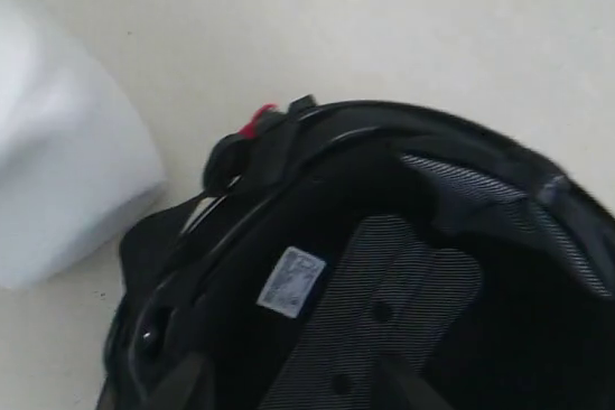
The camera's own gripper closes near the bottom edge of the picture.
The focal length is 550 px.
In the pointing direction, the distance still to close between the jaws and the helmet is 0.17 m.
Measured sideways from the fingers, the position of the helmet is 0.10 m to the right.
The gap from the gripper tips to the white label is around 0.20 m.
